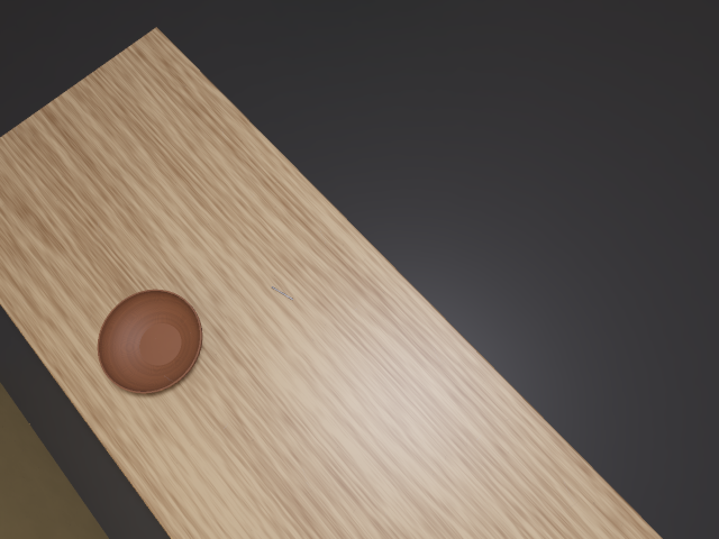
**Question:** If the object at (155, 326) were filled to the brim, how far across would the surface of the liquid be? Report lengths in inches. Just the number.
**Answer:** 6.0

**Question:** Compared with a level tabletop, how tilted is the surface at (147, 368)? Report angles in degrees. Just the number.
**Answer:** 24

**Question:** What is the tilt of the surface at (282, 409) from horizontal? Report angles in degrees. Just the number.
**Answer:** 0

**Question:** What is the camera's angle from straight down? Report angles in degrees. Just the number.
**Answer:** 17

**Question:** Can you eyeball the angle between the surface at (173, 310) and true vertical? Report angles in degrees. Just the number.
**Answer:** 57

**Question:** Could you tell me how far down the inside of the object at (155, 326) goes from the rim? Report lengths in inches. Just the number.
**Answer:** 1.7

